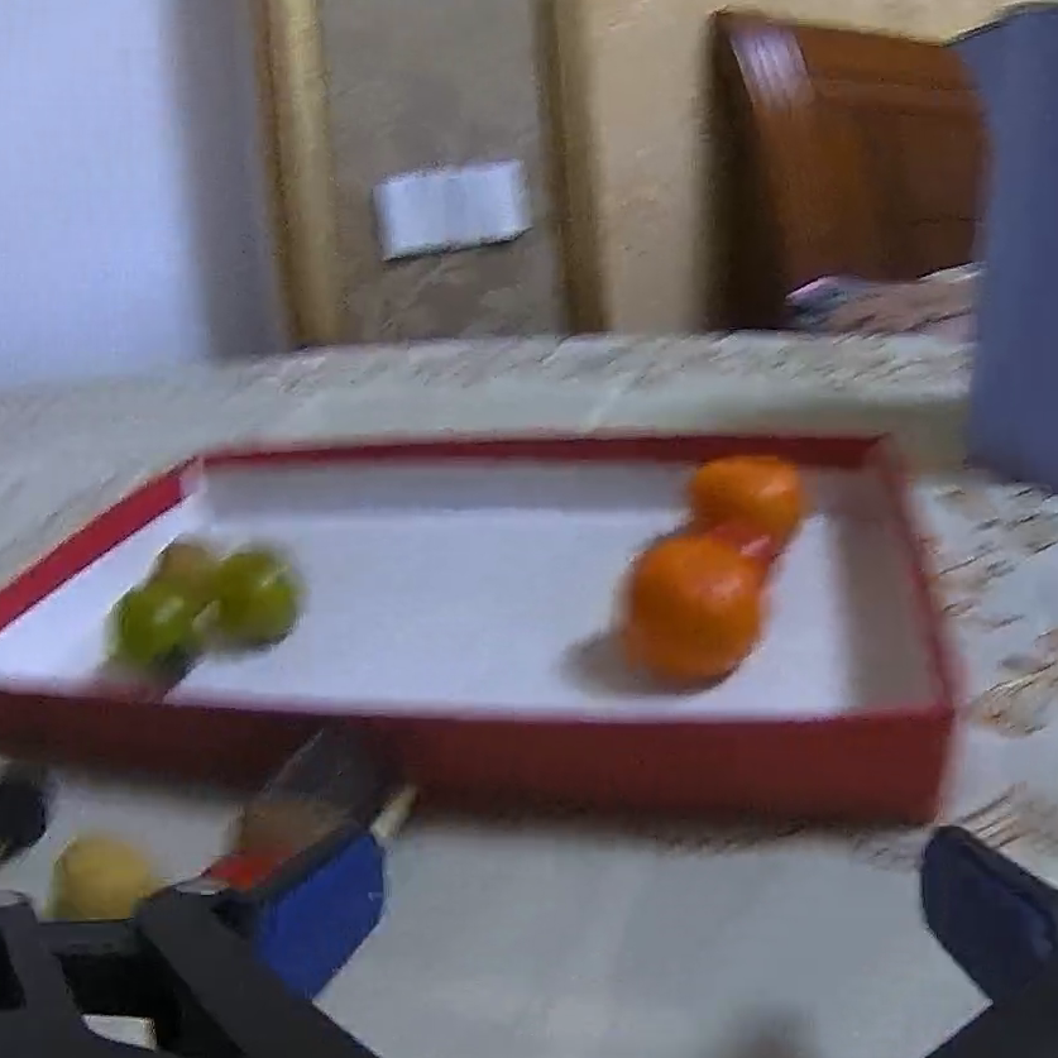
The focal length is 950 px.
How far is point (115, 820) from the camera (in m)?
0.23
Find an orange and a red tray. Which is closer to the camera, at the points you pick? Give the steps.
Orange: at (693, 589), depth ≈ 26.4 cm
Red tray: at (462, 566), depth ≈ 35.5 cm
Compare the depths: 26.4 < 35.5
Answer: orange
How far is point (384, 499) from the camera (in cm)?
40.1
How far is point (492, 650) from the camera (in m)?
0.30
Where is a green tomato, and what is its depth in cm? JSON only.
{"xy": [258, 595], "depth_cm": 30.0}
